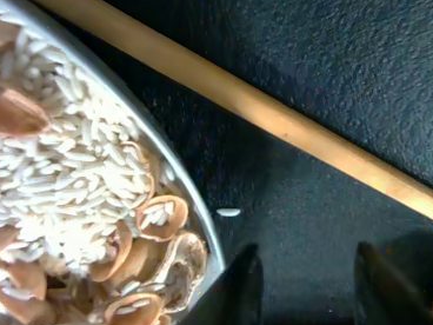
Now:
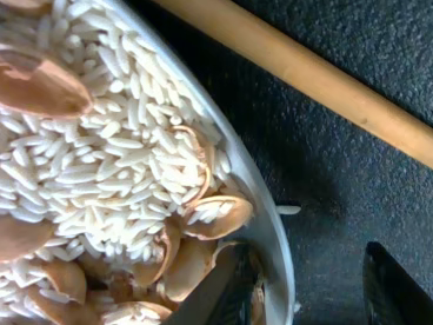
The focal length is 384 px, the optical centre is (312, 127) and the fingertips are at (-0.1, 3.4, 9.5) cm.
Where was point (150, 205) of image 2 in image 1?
[103, 210]
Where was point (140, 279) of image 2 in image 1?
[95, 276]
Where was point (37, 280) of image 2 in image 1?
out of view
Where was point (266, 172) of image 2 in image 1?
[208, 179]
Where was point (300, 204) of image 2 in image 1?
[239, 207]
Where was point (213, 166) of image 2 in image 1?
[158, 175]
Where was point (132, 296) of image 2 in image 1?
[88, 292]
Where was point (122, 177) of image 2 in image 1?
[78, 186]
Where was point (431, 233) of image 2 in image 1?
[357, 230]
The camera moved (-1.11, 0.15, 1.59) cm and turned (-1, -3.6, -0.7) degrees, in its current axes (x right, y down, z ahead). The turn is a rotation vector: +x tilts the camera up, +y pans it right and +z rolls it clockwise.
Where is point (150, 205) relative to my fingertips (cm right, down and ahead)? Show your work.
Same point in image 1: (103, 210)
Lens distortion: small
Corrected for the turn = (103, 210) rotated by (1, 3.6, 0.7) degrees = (133, 198)
Shift in x = 133 - 150 = -17 px
Pixels from centre = 133 - 312 = -179 px
Depth = (focal length · move right - pixels from centre · move ahead) / shift = (384 · (-1.11) - (-179) · 1.59) / (-17) = (-426.24 - (-284.61)) / (-17) = -141.63 / (-17) = 8.3 cm
Right of the camera = (x - centre x) · depth / focal length = (150 - 312) · 8.3 / 384 = -3.5 cm
Down from the camera = (y - centre y) · depth / focal length = (205 - 127) · 8.3 / 384 = 1.7 cm
Offset = (right, down, depth) - fingertips = (-3.5, 1.7, 8.3) - (-0.1, 3.4, 9.5) = (-3.4, -1.7, -1.2) cm
Would the fingertips close on that exact spot? no
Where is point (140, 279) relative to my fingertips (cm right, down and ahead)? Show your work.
Same point in image 1: (95, 276)
Lens distortion: small
Corrected for the turn = (95, 276) rotated by (1, 3.6, 0.7) degrees = (125, 261)
Shift in y = 261 - 279 = -18 px
Pixels from centre = 261 - 127 = 134 px
Depth = (focal length · move down - pixels from centre · move ahead) / shift = (384 · 0.15 - 134 · 1.59) / (-18) = (57.6 - 213.06) / (-18) = -155.46 / (-18) = 8.6 cm
Right of the camera = (x - centre x) · depth / focal length = (140 - 312) · 8.6 / 384 = -3.9 cm
Down from the camera = (y - centre y) · depth / focal length = (279 - 127) · 8.6 / 384 = 3.4 cm
Offset = (right, down, depth) - fingertips = (-3.9, 3.4, 8.6) - (-0.1, 3.4, 9.5) = (-3.8, 0.0, -0.9) cm
Would the fingertips close on that exact spot? maybe
